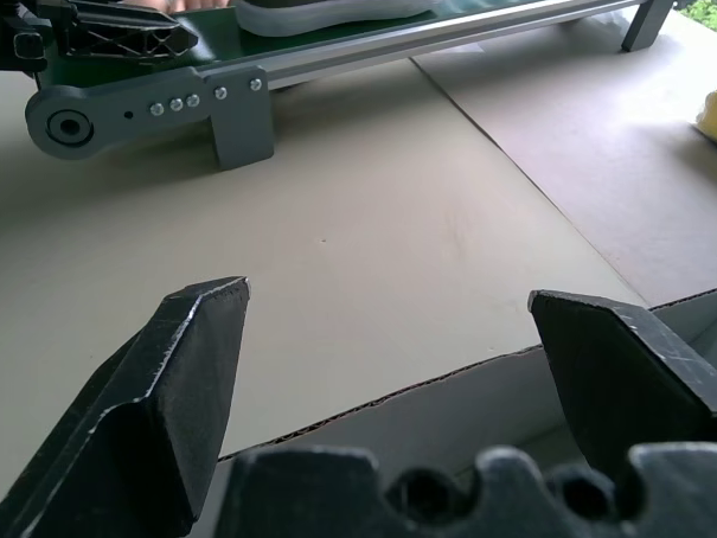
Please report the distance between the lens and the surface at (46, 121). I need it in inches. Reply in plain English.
Somewhere near 9.3in.
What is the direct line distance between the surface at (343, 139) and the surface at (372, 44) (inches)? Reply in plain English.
roughly 3.2in
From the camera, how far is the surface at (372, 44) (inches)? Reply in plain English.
It's about 11.7in away.
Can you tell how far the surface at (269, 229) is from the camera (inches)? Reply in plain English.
Around 11.5in.
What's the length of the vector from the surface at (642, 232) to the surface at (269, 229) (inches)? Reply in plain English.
Roughly 9.6in.
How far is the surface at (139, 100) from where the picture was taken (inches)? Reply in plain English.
Maybe 9.9in.
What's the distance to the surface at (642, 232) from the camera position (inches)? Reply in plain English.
12.1in or so.
